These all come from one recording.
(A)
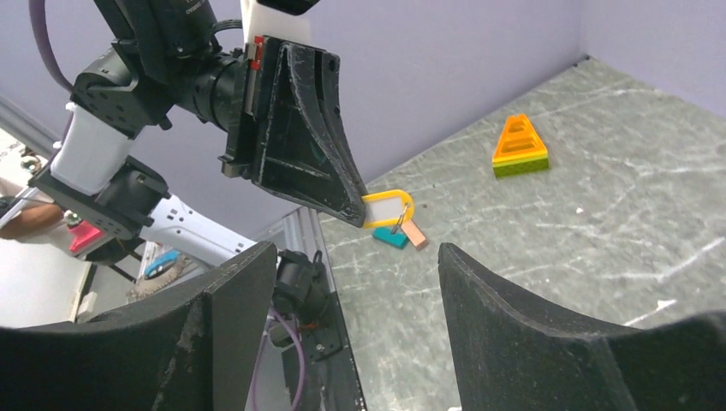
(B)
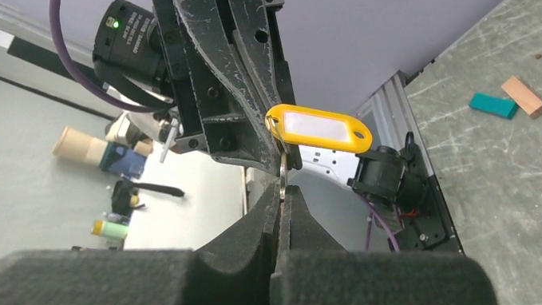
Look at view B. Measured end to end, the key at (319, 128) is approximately five centimetres.
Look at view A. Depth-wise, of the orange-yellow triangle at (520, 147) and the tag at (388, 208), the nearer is the tag.
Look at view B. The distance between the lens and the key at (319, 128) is fifteen centimetres.
